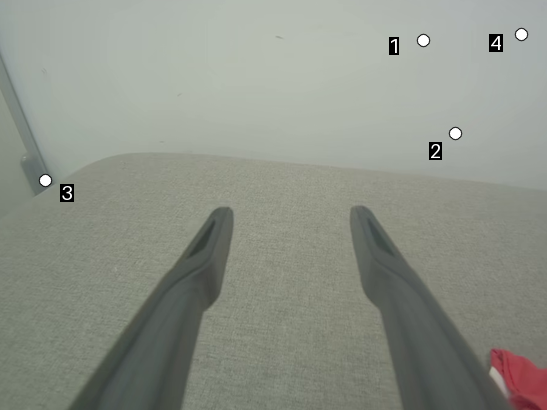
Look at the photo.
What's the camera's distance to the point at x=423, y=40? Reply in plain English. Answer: Maybe 492 millimeters.
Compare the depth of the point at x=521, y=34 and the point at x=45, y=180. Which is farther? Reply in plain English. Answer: The point at x=45, y=180, by depth.
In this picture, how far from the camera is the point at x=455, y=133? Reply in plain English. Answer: Approximately 568 millimeters.
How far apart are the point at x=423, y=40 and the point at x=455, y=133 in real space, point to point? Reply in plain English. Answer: 198 millimeters or so.
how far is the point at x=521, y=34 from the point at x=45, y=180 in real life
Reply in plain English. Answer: My estimate is 1190 millimeters.
